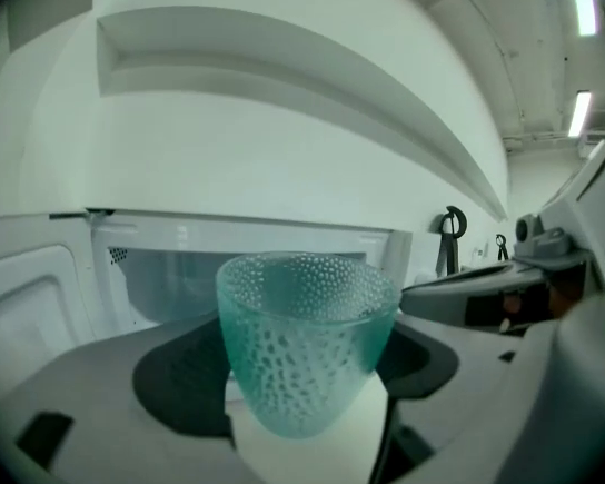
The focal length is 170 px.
**As seen in the photo, which lies farther from the camera: the point at (367, 240) or the point at (309, 111)?**
The point at (309, 111).

**what depth is the point at (289, 196) at
Roughly is fine.**
446 mm.

**For the point at (414, 178) and the point at (330, 104), which is farther from the camera?**
The point at (414, 178).

**Camera-to-point at (191, 106) range? Roughly is fine.**
300 mm.

**Where along the depth axis is the point at (413, 220), counting from the camera? Roughly is fine.**
691 mm.

**Let me check the distance from the point at (414, 178) to the point at (330, 104). Roughly is fine.**
505 mm.

